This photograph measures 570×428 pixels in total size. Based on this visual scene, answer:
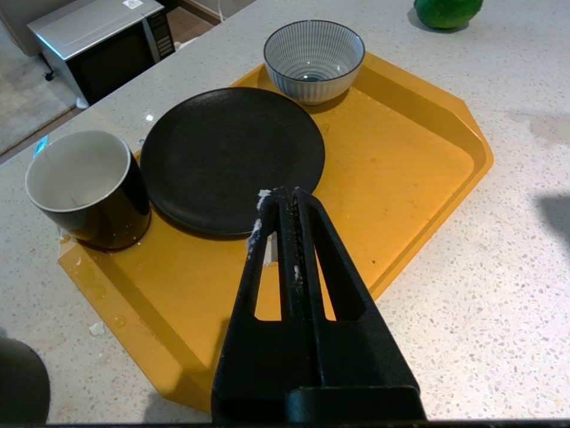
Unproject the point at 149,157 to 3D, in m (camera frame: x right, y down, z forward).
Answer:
(-0.151, -0.064, 0.412)

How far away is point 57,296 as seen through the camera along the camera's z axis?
0.360 meters

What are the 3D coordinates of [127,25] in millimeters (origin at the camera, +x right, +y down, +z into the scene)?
(-698, -834, 1616)

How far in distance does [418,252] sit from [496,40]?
0.366 m

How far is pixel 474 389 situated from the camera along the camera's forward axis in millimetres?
321

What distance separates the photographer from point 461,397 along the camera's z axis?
0.317m

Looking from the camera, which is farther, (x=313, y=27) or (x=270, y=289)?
(x=313, y=27)

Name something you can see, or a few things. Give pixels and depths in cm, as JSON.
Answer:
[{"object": "round black plate", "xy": [230, 157], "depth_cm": 43.0}]

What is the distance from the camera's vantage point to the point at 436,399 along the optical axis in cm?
31.6

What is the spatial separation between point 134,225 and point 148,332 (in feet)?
0.343

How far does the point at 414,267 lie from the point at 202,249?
8.20 inches

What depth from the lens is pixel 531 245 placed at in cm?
38.8

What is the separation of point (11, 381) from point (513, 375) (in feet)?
1.326

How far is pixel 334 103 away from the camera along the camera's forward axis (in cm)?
49.1

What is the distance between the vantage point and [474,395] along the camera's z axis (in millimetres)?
318

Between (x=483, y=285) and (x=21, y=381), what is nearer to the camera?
(x=21, y=381)

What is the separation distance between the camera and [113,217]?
1.060 feet

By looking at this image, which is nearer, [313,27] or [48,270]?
[48,270]
